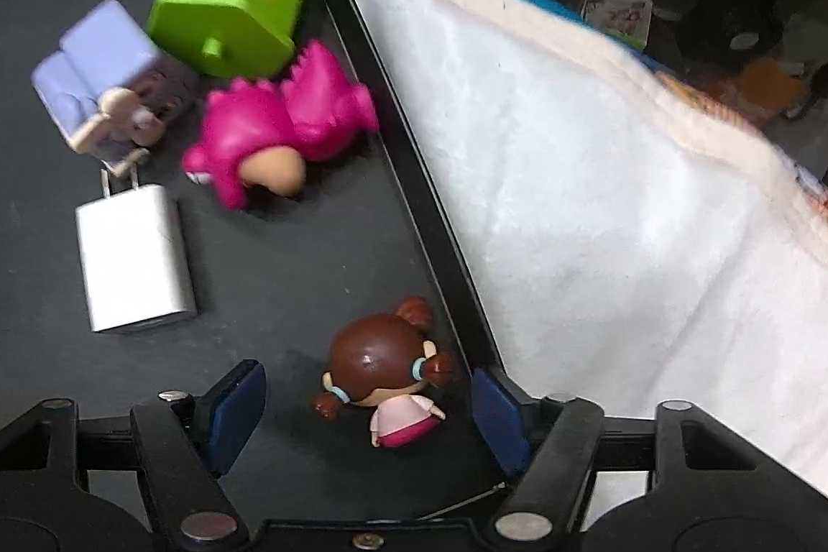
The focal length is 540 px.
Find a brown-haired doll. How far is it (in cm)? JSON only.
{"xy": [382, 357], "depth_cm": 15.8}
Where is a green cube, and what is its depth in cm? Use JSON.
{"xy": [226, 13], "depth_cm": 15.7}
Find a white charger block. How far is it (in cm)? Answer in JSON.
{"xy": [134, 266], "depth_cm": 16.9}
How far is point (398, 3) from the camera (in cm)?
19.7
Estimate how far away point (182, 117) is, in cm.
19.5
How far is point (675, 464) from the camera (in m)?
0.065
